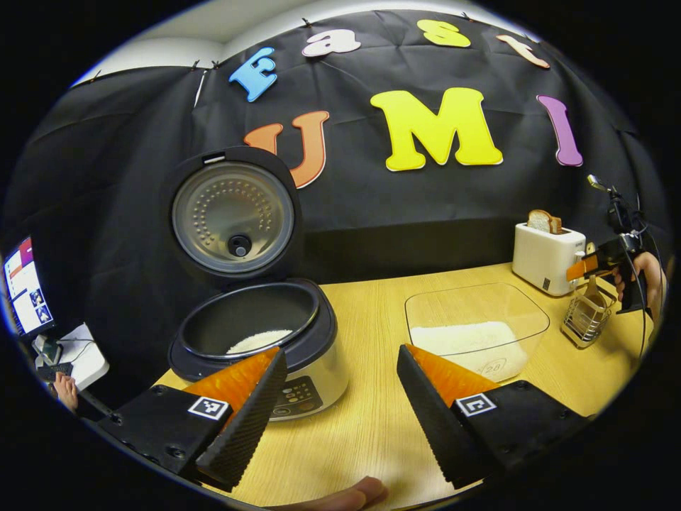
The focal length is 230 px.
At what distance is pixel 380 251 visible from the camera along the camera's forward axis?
0.617m

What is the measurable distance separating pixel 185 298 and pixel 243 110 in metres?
0.827

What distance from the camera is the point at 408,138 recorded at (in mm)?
495

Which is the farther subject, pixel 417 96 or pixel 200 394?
pixel 417 96

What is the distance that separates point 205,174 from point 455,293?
568mm

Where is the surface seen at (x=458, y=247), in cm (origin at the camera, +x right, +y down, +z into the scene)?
(33.1, -2.7, 56.9)

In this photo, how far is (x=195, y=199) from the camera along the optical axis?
26.9 centimetres

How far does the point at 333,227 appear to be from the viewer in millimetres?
615

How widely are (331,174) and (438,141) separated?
308 mm

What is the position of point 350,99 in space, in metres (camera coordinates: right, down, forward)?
(0.027, -0.518, 0.505)

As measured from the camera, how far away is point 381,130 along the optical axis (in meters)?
0.512

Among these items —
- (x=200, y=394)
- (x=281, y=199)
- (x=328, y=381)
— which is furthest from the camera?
(x=281, y=199)

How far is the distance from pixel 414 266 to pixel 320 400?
513mm

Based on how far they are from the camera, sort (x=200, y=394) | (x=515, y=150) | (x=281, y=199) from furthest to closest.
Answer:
(x=515, y=150) > (x=281, y=199) > (x=200, y=394)

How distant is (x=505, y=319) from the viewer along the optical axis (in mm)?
329

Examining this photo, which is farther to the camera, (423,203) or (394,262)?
(394,262)

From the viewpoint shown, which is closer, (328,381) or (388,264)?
(328,381)

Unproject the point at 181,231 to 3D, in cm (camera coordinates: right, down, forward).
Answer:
(-24.1, -4.2, 27.9)

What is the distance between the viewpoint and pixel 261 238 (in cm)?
34.0

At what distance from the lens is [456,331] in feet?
1.061

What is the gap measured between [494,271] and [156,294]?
3.633ft

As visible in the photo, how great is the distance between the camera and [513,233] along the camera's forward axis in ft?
1.635

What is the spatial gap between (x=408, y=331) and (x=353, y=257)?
31.1 centimetres
